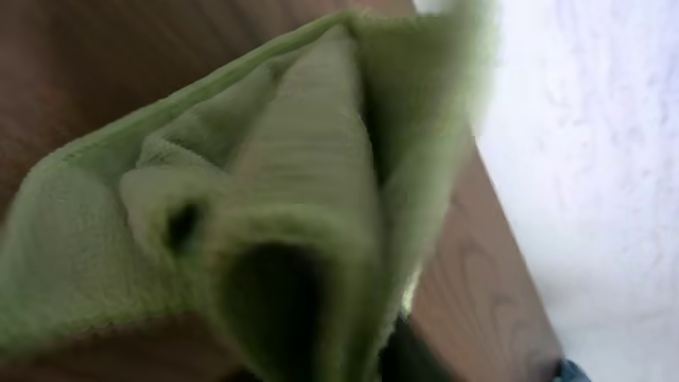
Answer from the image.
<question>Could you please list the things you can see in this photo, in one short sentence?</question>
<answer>There is a folded cloth, a wood-grain surface, a pale surface, and small parts of a dark object and a blue object at the bottom edge.</answer>
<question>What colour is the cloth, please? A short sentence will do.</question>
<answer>The cloth is green.</answer>
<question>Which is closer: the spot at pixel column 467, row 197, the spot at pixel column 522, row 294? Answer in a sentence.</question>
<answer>The spot at pixel column 467, row 197 is the nearer one.</answer>
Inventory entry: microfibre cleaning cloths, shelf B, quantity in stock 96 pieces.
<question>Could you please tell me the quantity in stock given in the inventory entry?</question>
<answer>96 pieces</answer>
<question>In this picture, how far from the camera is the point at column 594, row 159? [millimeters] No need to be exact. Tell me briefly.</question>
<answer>Roughly 334 mm from the viewpoint.</answer>
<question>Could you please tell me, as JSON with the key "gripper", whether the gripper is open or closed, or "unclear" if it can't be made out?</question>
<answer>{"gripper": "unclear"}</answer>
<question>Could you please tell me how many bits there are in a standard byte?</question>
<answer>Eight bits</answer>
